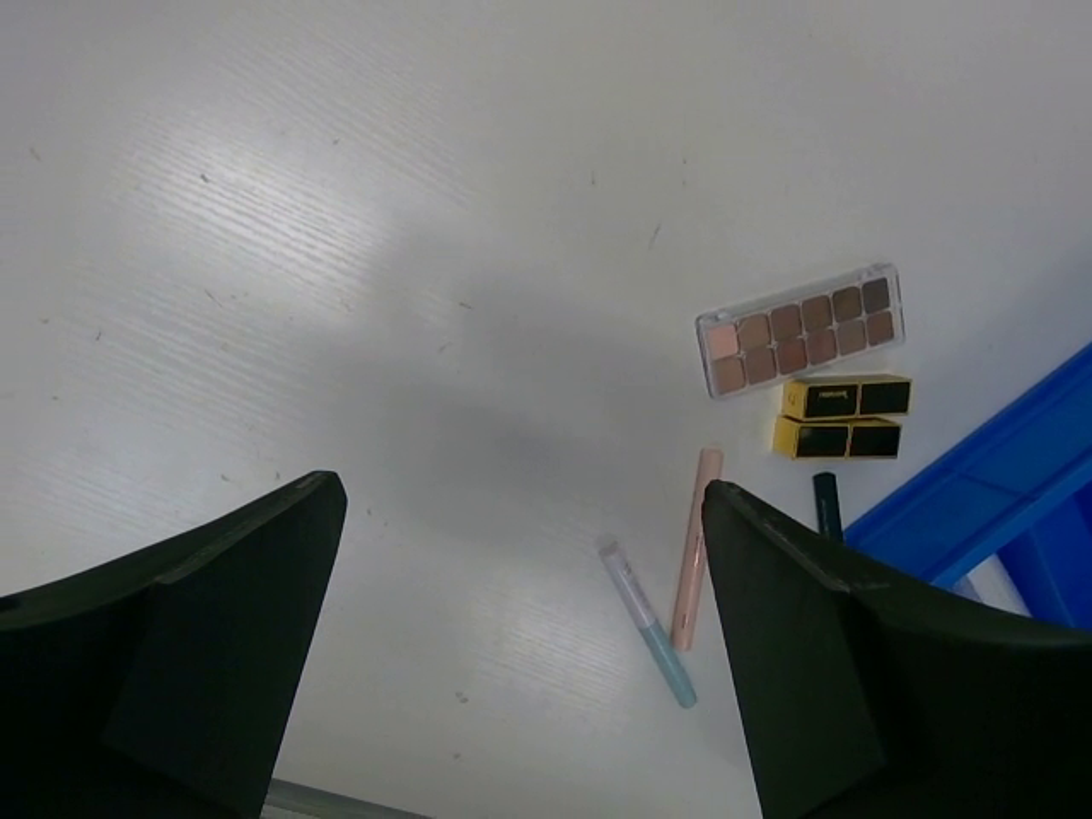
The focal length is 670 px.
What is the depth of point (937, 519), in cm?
40.5
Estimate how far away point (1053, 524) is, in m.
0.472
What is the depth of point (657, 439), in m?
0.398
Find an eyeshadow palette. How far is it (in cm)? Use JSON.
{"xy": [763, 342], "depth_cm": 39.7}
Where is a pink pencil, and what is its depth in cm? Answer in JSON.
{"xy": [710, 461], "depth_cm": 40.6}
